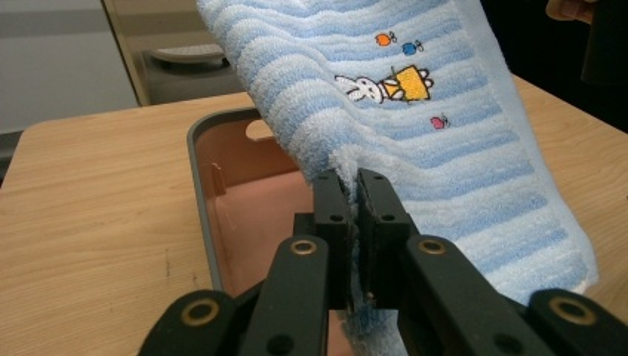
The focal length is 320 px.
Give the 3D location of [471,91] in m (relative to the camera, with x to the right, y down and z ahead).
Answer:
(0.089, -0.048, 0.179)

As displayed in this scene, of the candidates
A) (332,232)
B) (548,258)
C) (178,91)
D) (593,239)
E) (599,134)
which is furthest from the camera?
(178,91)

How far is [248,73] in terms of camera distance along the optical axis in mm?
137

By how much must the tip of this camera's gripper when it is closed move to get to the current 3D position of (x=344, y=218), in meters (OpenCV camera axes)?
(-0.003, 0.004, -0.033)

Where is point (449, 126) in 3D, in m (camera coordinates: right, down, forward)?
(0.074, -0.027, 0.174)

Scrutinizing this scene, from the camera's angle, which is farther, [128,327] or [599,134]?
[599,134]

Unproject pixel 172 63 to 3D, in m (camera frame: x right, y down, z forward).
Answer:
(-0.809, -0.659, 1.842)

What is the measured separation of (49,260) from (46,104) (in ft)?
4.050

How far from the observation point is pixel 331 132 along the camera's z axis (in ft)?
0.379

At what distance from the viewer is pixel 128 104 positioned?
4.319ft

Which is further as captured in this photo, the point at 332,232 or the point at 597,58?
the point at 597,58

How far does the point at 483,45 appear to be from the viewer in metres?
0.182

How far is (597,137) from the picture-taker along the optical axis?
46.8cm

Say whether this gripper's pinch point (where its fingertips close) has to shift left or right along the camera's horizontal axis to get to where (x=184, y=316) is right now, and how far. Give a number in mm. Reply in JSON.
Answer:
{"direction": "left", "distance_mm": 32}

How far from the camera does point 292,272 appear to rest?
62 mm

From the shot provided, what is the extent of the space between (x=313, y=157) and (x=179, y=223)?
0.772 ft

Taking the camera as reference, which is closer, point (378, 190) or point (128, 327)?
point (378, 190)

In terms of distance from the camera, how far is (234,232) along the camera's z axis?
30.1cm

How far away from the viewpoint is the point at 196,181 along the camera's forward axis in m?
0.229

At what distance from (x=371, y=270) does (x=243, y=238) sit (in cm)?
23.2

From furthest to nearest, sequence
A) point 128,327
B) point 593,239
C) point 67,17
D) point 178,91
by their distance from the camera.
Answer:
point 178,91
point 67,17
point 593,239
point 128,327

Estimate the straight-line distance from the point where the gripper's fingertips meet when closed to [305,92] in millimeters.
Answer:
42

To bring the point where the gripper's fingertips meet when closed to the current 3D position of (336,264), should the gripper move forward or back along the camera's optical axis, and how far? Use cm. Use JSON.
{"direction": "back", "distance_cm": 3.3}

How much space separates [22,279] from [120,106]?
1242 mm

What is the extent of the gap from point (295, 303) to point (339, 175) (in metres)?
0.063

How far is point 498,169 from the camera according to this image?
16.7cm

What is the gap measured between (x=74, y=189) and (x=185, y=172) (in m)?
0.112
